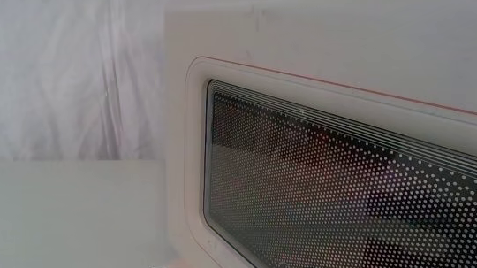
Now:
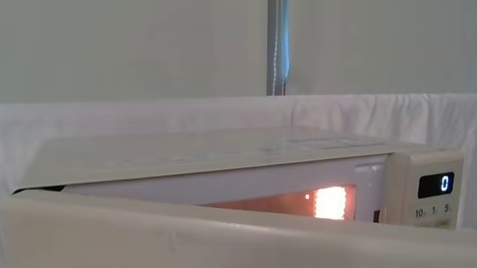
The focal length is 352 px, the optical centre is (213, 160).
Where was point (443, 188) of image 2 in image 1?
out of view
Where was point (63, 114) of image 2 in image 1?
out of view
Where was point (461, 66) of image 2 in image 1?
out of view
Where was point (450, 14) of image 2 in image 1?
out of view
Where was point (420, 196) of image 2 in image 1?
out of view
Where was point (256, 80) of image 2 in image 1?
out of view
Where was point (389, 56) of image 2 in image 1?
out of view
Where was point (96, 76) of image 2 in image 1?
out of view
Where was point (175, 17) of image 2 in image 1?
out of view
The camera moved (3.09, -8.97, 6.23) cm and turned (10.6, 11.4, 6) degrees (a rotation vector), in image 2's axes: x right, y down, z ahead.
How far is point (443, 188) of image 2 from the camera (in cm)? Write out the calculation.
In image 1: out of view, so can't triangulate
Depth by eye ~ 37.4 cm
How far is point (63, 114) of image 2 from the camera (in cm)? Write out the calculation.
In image 1: out of view, so can't triangulate
Depth by eye ~ 54.9 cm
